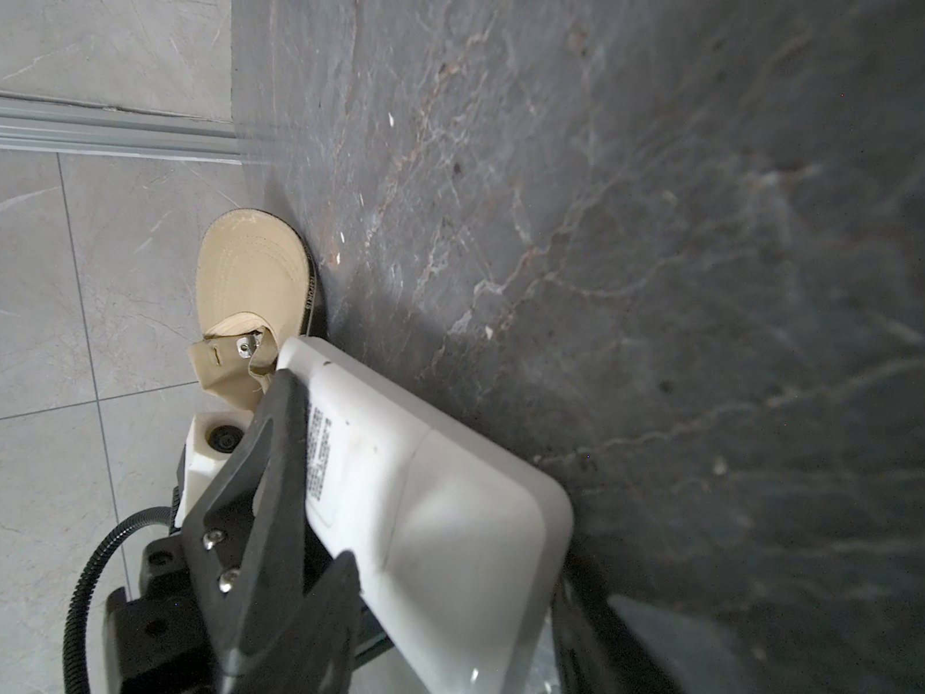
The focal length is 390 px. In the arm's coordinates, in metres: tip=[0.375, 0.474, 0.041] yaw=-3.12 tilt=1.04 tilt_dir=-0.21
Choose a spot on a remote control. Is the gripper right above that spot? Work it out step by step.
Remote control: pixel (423, 510)
Going straight down, the gripper lands at: (451, 570)
Error right in the picture ~ -0.005 m
Error up in the picture ~ 0.014 m
Picture right, in the arm's axes = (cos(yaw), sin(yaw)) = (cos(-3.12), sin(-3.12)) = (-1.000, -0.022)
Picture up, in the arm's axes = (-sin(yaw), cos(yaw)) = (0.022, -1.000)
Move = error right * picture right + error up * picture up = -0.005 * (-1.000, -0.022) + 0.014 * (0.022, -1.000) = (0.005, -0.014) m
Target = tip + move = (0.375, 0.474) + (0.005, -0.014) = (0.380, 0.460) m
Length of the move = sqrt(0.005**2 + (-0.014)**2) = 0.015 m
Lined up (within 0.02 m)? 0.015 < 0.02, so yes
